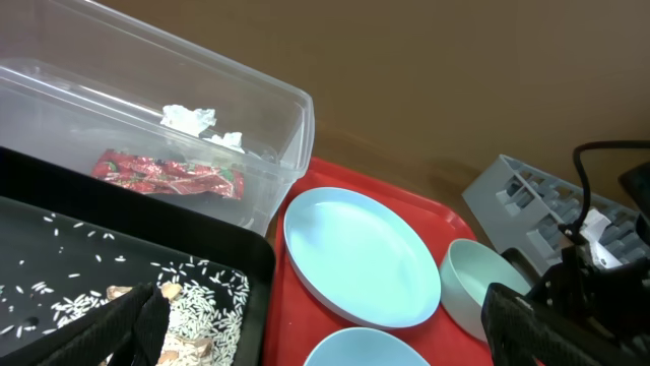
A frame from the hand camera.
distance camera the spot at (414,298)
13.4 inches
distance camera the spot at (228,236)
10.7 inches
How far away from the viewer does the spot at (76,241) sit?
9.7 inches
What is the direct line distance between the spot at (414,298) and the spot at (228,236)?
7.9 inches
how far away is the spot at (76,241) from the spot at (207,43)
15.3 inches
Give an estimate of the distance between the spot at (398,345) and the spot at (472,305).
5.3 inches
